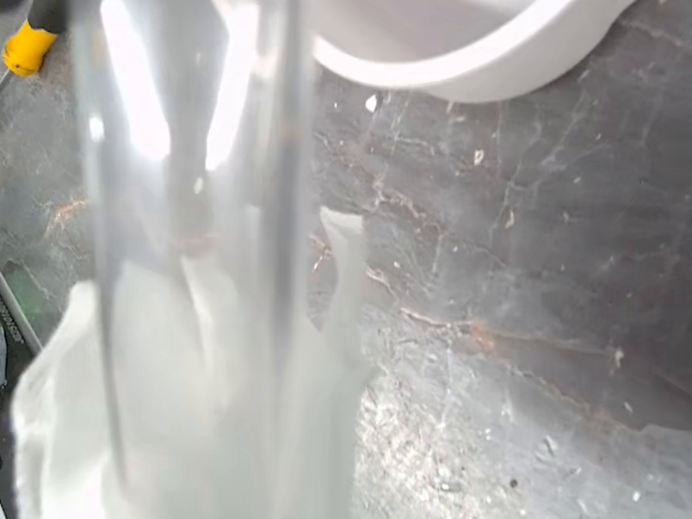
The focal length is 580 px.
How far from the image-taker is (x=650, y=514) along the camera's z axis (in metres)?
0.190

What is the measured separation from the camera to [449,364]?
0.711ft

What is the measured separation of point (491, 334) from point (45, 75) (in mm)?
323

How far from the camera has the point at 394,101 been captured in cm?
23.1

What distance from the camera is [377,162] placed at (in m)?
0.233

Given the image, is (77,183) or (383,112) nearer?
(383,112)

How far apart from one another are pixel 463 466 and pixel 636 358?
0.200ft

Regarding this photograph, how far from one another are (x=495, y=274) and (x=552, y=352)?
2.7 centimetres

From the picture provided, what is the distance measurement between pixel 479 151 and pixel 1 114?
352mm

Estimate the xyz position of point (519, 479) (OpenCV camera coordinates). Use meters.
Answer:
(0.050, 0.062, 0.205)

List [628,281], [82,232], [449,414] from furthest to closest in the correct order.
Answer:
1. [82,232]
2. [449,414]
3. [628,281]

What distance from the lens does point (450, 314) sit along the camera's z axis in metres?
0.217

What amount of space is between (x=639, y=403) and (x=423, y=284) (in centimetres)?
6.8

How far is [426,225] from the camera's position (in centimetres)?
22.3

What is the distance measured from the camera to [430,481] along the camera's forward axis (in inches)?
8.55

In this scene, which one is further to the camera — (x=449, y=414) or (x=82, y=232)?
(x=82, y=232)

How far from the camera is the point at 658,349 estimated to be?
19.0 cm

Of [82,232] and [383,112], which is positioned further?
[82,232]

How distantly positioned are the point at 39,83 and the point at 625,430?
14.57 inches

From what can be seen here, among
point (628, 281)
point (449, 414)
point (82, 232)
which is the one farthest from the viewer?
point (82, 232)

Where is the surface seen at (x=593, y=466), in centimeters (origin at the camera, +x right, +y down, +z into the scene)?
(6.7, 5.4, 19.6)

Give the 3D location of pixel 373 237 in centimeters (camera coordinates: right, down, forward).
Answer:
(0.9, -0.9, 23.2)

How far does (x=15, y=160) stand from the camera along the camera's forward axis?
366 millimetres
